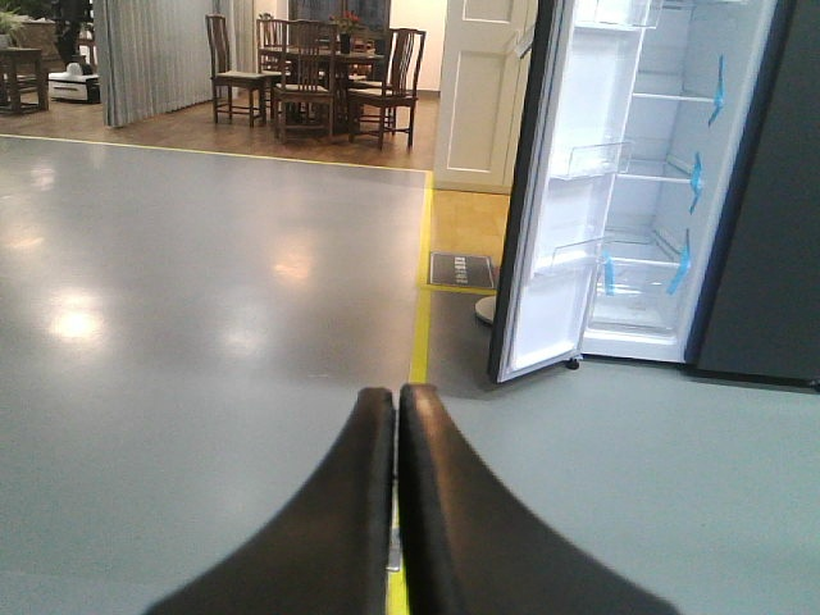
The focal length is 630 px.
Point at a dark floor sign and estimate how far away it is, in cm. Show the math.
Location: (451, 269)
Edge pixels: (429, 268), (490, 272)
Span in the image = sqrt((490 - 429)**2 + (272 - 268)**2) = 61 px
Actual span ~ 27.6 cm
Distance from the camera = focal length * actual span / span in the image = 630 * 27.6 / 61 = 285.0 cm
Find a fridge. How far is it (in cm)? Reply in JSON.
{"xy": [645, 109], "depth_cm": 225.6}
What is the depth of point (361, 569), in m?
0.063
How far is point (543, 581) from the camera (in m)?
0.062
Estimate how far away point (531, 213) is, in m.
1.661
